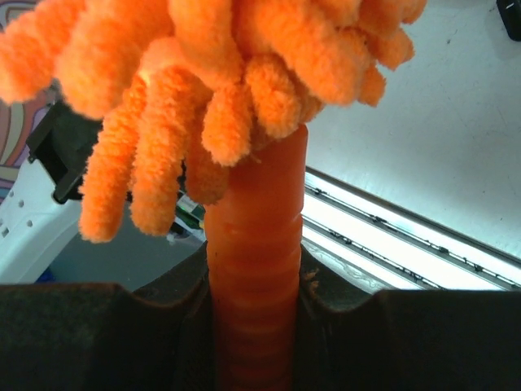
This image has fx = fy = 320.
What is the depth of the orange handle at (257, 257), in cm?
8.3
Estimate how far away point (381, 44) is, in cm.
6.9
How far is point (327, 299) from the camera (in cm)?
7.6
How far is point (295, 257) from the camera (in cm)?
8.4
